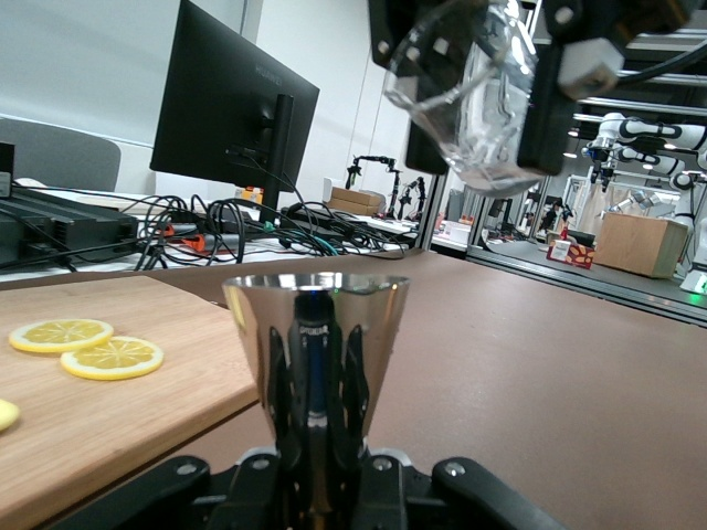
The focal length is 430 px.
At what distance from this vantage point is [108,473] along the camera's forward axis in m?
0.201

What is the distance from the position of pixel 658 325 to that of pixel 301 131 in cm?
104.0

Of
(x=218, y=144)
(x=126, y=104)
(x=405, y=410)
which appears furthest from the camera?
(x=126, y=104)

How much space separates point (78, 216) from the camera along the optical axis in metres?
0.529

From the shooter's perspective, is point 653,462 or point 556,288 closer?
point 653,462

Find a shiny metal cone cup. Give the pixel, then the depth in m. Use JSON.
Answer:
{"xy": [314, 325], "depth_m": 0.095}

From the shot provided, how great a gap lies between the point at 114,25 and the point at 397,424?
263.1cm

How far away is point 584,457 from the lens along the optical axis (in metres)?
0.324

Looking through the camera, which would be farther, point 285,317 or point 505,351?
point 505,351

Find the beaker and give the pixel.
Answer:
(472, 94)

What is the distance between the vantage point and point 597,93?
21.3cm

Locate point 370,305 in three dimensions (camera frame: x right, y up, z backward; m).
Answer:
(0.003, -0.008, -0.099)

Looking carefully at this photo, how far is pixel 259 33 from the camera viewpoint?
2.897 m

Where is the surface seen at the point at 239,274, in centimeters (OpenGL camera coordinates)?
(-17.3, -0.6, -62.6)

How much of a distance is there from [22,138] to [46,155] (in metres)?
0.095

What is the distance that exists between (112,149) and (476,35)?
211.9 cm

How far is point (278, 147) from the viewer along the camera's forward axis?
1.030 m

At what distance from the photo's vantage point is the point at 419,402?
356mm

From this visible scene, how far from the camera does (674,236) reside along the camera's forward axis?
2533 mm
